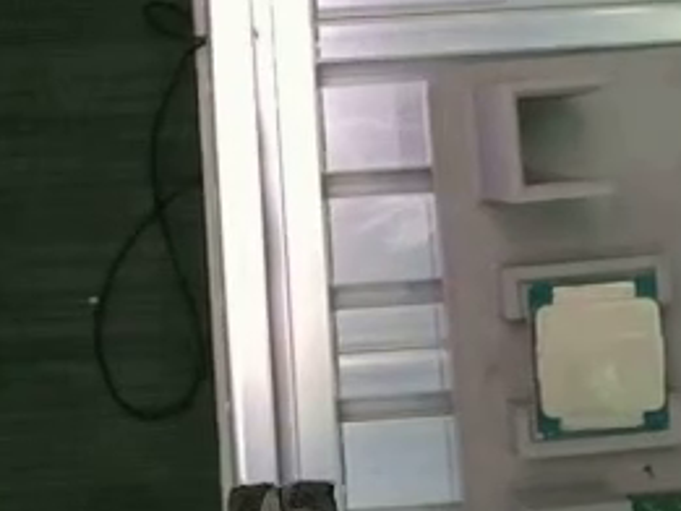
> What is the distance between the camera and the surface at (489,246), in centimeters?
37.5
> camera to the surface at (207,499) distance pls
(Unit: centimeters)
123.4
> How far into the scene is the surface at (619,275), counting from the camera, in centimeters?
36.9
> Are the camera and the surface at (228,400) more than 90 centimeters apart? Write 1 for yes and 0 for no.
0
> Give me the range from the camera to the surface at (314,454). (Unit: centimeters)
38.0
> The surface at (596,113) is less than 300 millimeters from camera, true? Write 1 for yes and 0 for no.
0
